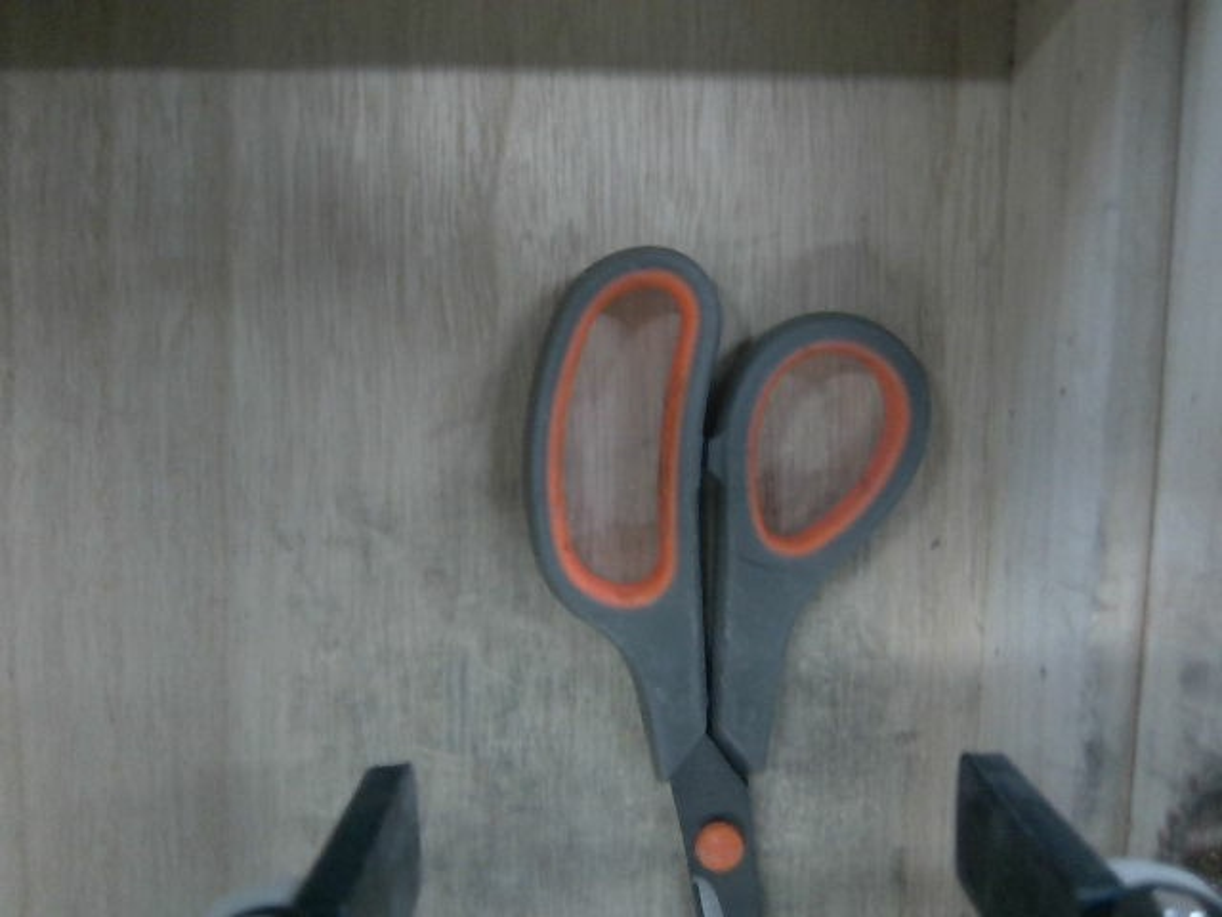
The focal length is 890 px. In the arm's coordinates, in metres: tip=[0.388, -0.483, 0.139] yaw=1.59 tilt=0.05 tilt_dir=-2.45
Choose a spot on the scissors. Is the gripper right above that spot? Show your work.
Scissors: pixel (715, 518)
Going straight down, the gripper lands at: (677, 744)
Error right in the picture: about 0.008 m
Error up in the picture: about 0.045 m
Picture right, in the arm's axes = (cos(yaw), sin(yaw)) = (cos(1.59), sin(1.59)) = (-0.019, 1.000)
Picture up, in the arm's axes = (-sin(yaw), cos(yaw)) = (-1.000, -0.019)
Move = error right * picture right + error up * picture up = 0.008 * (-0.019, 1.000) + 0.045 * (-1.000, -0.019) = (-0.045, 0.007) m
Goal = tip + move = (0.388, -0.483) + (-0.045, 0.007) = (0.343, -0.476) m
Length of the move = sqrt((-0.045)^2 + 0.007^2) = 0.046 m
Lined up (within 0.02 m)? 0.046 >= 0.02, so no
